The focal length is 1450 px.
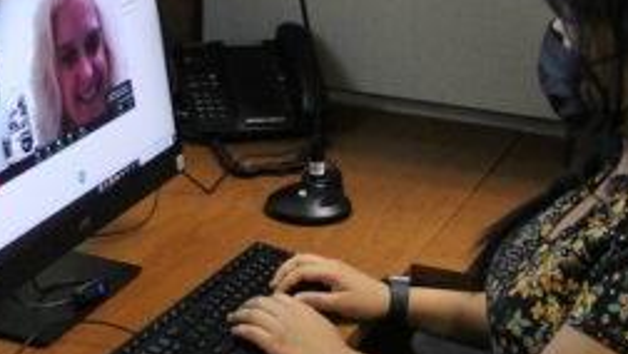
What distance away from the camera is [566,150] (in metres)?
2.25

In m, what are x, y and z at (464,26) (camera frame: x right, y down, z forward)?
(0.25, -0.25, 2.38)

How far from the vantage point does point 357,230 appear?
6.33 ft

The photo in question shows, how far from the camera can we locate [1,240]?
1.51 metres

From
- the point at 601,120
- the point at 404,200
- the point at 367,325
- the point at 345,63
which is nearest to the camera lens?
the point at 601,120

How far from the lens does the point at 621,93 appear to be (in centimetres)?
138

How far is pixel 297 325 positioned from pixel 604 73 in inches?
17.0

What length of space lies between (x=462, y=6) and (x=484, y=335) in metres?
0.80

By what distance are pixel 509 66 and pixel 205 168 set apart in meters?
0.56

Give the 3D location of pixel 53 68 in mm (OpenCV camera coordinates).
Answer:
(-288, -120, 1602)

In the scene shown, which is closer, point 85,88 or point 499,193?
point 85,88

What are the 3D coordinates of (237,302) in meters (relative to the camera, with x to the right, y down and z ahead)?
(-0.09, 0.14, 1.63)

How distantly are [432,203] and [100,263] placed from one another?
0.52 metres

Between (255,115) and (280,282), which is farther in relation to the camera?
(255,115)

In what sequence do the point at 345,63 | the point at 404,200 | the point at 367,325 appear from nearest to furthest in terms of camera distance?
the point at 367,325 < the point at 404,200 < the point at 345,63

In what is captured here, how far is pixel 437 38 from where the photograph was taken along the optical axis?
240 cm

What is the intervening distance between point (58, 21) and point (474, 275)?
0.59 m

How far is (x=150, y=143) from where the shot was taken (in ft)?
6.04

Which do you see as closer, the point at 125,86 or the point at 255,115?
the point at 125,86

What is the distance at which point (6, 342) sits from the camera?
1561mm

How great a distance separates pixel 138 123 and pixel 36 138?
257 mm

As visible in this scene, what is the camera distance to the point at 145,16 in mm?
1824

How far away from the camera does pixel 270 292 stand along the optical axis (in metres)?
1.68
